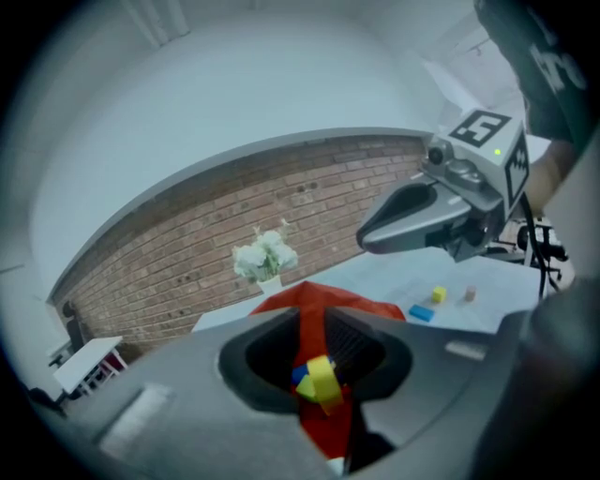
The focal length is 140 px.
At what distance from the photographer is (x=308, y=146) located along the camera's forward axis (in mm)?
687

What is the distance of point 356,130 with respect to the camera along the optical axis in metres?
0.635

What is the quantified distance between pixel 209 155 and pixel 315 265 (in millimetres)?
733

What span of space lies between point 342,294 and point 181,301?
933mm

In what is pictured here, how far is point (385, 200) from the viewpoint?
149mm

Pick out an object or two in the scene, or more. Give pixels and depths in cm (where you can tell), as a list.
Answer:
- yellow block (323, 379)
- container (349, 301): 16.0 cm

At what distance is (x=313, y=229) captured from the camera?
74.1 centimetres

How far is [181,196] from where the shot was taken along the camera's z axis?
0.573 m

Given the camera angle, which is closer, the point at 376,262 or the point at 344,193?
the point at 376,262

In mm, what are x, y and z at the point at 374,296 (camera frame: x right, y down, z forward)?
(230, 199, 434)

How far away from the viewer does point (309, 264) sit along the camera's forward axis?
757 mm

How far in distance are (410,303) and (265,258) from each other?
0.424 m

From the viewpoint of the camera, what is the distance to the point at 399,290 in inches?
16.17

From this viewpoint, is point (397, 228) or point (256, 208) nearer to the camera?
point (397, 228)

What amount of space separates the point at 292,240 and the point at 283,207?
17.4 centimetres

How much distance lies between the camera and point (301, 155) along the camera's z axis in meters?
0.685

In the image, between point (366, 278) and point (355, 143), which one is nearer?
point (366, 278)

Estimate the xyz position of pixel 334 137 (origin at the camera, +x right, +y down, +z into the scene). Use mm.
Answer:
(152, -557, 678)
